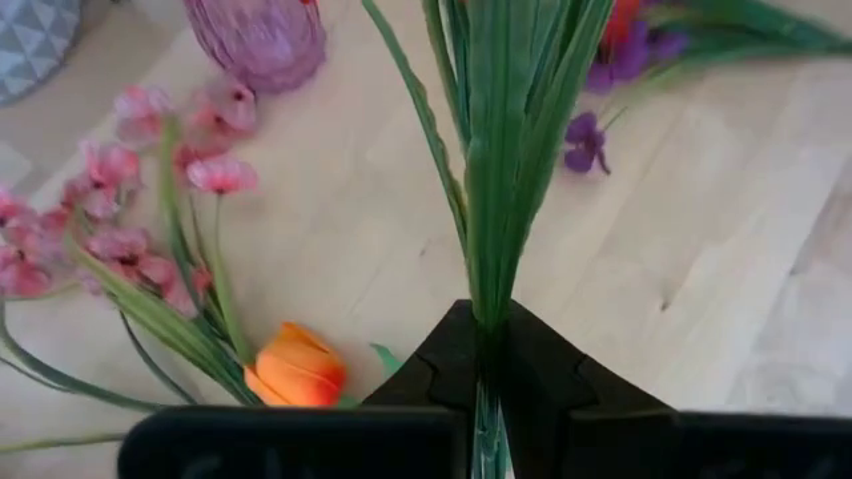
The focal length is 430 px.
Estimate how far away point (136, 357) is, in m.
0.221
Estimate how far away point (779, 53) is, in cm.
25.9
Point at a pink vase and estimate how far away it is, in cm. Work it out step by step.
Pixel: (261, 35)
Edges: (201, 46), (324, 46)
Span in pixels = 324 - 201 = 123 px
Real span ≈ 7.0 cm
Distance = focal length * real span / span in pixels = 430 * 7.0 / 123 = 24.5 cm
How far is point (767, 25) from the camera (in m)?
0.253
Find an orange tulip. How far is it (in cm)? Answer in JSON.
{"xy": [297, 374], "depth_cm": 19.1}
